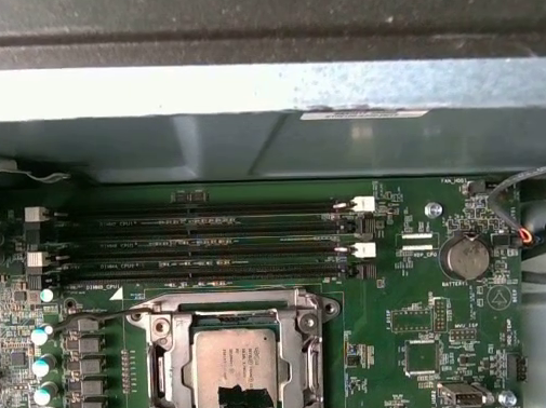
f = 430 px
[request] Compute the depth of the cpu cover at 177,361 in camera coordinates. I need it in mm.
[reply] Estimated at 200 mm.
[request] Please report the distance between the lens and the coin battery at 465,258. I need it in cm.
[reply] About 20 cm.
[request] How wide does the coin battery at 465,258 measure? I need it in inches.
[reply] Best guess: 1 in.
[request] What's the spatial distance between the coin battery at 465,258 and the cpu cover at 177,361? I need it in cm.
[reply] Approximately 15 cm.
